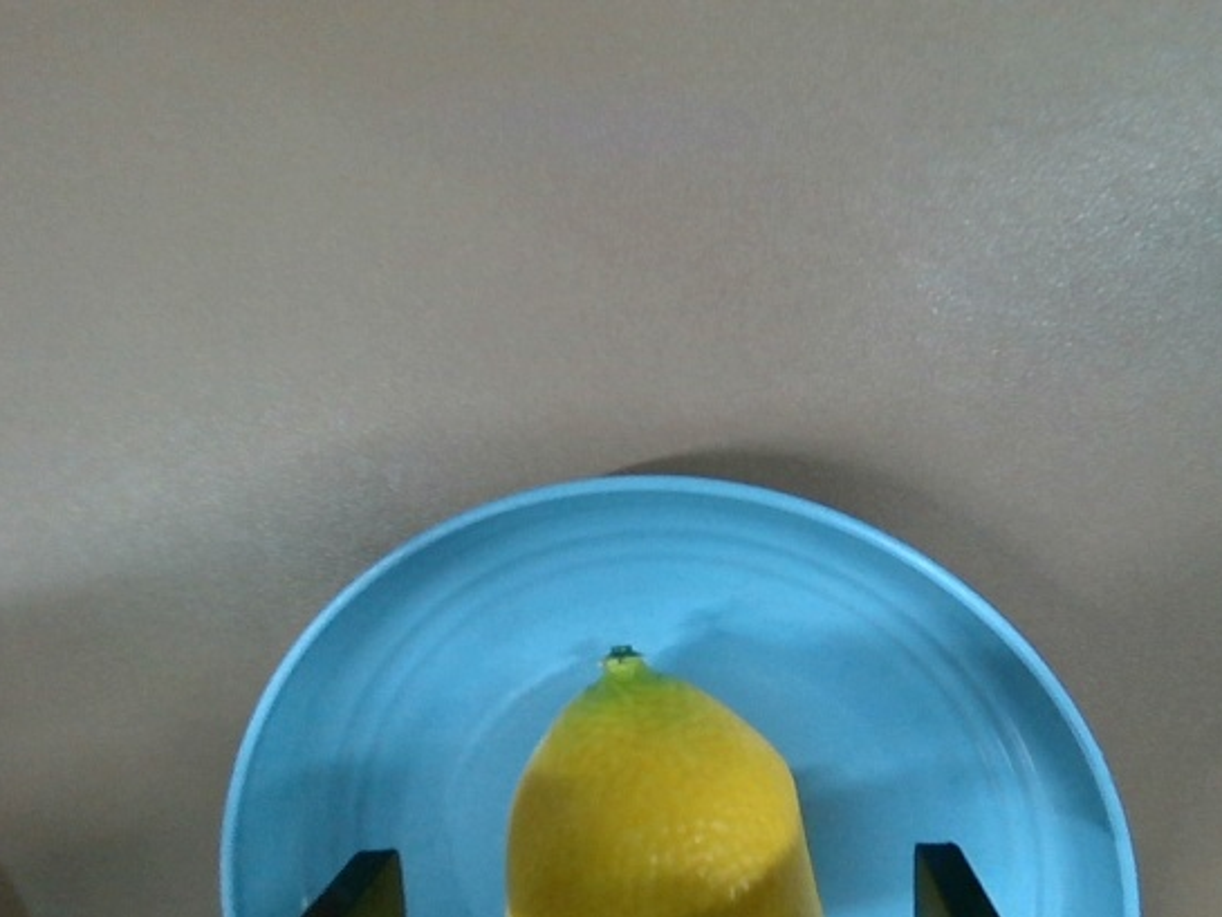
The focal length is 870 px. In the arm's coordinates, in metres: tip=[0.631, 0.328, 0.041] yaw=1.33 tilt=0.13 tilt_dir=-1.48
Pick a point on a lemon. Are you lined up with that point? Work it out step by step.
Lemon: pixel (664, 913)
Going straight down, the gripper lands at: (661, 857)
Error right in the picture ≈ 0.005 m
Error up in the picture ≈ 0.002 m
Picture right, in the arm's axes = (cos(yaw), sin(yaw)) = (cos(1.33), sin(1.33)) = (0.238, 0.971)
Picture up, in the arm's axes = (-sin(yaw), cos(yaw)) = (-0.971, 0.238)
Move = error right × picture right + error up × picture up = 0.005 × (0.238, 0.971) + 0.002 × (-0.971, 0.238) = (-0.001, 0.005) m
Target = tip + move = (0.631, 0.328) + (-0.001, 0.005) = (0.630, 0.333) m
Distance to move = √((-0.001)² + 0.005²) = 0.005 m
Lined up (within 0.02 m)? 0.005 < 0.02, so yes
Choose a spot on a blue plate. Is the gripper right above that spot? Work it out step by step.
Blue plate: pixel (920, 723)
Going straight down, the gripper lands at: (661, 857)
Error right in the picture ≈ 0.052 m
Error up in the picture ≈ 0.016 m
Picture right, in the arm's axes = (cos(yaw), sin(yaw)) = (cos(1.33), sin(1.33)) = (0.238, 0.971)
Picture up, in the arm's axes = (-sin(yaw), cos(yaw)) = (-0.971, 0.238)
Move = error right × picture right + error up × picture up = 0.052 × (0.238, 0.971) + 0.016 × (-0.971, 0.238) = (-0.003, 0.054) m
Target = tip + move = (0.631, 0.328) + (-0.003, 0.054) = (0.628, 0.382) m
Distance to move = √((-0.003)² + 0.054²) = 0.054 m
Lined up (within 0.02 m)? 0.054 ≥ 0.02, so no
